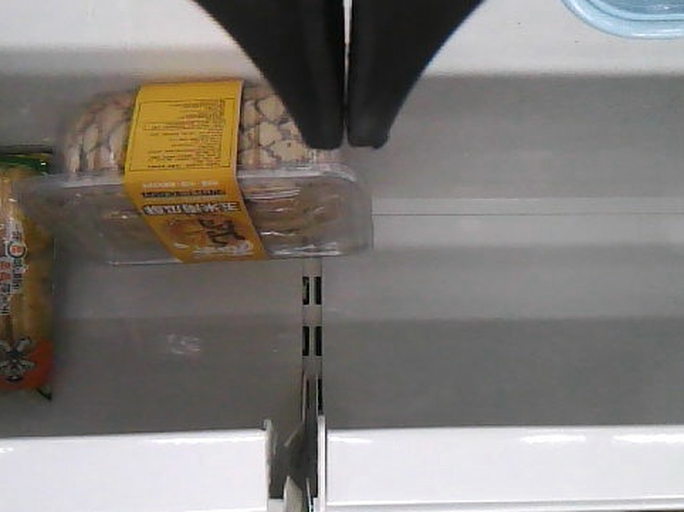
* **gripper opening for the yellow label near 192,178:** 72 mm
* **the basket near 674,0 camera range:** 308 mm
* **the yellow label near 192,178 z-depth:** 451 mm
